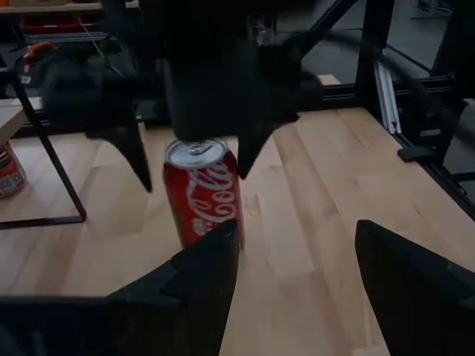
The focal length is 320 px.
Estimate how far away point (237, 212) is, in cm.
29.1
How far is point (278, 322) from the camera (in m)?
0.28
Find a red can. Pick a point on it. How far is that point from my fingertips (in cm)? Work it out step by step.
Where the fingertips would meet: at (300, 236), depth ≈ 11.0 cm
Red can: at (201, 164), depth ≈ 24.8 cm
Forward = object depth - fingertip depth = 24.8 - 11.0 = 13.8 cm
Right of the fingertips ≈ -6.3 cm
Down from the fingertips ≈ -3.2 cm
Straight-line distance = √(forward² + right² + down²) = √(13.8² + (-6.3)² + (-3.2)²) = 15.5 cm
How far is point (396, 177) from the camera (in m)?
0.44
